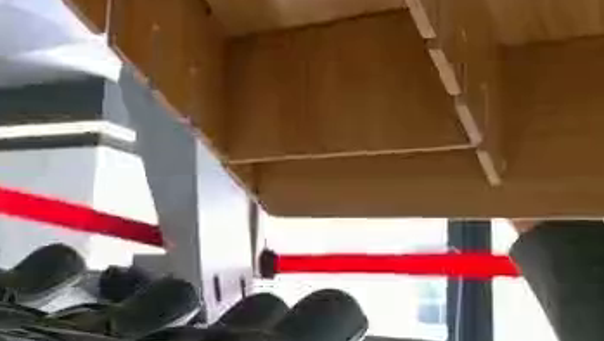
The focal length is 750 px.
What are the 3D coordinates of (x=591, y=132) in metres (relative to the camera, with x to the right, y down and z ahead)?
(0.092, -0.013, 0.264)

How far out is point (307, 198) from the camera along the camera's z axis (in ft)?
1.002

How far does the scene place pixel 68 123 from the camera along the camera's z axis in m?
3.233

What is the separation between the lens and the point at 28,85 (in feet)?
11.014

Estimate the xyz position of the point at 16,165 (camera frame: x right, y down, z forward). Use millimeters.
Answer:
(-1318, -20, 3296)

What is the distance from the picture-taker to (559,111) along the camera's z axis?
0.269 metres

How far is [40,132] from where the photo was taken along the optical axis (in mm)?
3266

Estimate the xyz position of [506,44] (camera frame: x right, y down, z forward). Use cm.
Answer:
(7.0, -4.5, 27.9)

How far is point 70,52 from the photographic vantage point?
2.882m

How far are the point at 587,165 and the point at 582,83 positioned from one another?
28 millimetres

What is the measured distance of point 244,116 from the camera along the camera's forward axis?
29.2 centimetres

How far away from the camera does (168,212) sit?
4.519ft

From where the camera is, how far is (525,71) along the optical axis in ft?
0.906

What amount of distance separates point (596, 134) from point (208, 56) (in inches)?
5.35

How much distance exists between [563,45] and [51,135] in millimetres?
3214

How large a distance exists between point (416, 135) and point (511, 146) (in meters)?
0.036
